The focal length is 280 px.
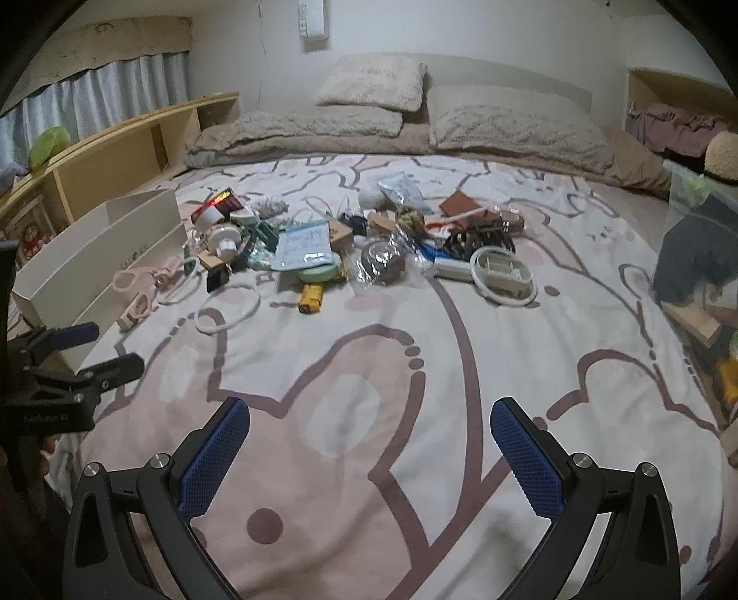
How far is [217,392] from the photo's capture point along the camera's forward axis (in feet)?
0.66

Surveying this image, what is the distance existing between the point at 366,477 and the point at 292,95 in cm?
149.1

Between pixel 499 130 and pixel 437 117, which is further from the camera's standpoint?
pixel 437 117

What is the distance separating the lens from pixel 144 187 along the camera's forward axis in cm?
75.1

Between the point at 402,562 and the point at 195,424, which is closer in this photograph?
the point at 402,562

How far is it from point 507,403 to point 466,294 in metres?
0.19

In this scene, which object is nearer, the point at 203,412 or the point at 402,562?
the point at 402,562

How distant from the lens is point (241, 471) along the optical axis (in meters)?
0.15

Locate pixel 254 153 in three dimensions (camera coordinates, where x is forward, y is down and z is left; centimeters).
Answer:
(80.5, -56.9, 40.3)

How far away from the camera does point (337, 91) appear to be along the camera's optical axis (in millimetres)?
785

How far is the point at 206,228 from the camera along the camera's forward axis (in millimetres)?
378

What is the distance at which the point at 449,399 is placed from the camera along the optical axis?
19.1 cm

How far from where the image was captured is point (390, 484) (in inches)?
5.86

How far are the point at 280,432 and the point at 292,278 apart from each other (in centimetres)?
18.3

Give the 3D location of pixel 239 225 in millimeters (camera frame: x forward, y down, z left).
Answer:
(411, -150, 215)

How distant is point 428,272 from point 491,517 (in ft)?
0.82

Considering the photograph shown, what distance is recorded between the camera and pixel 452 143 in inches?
28.40
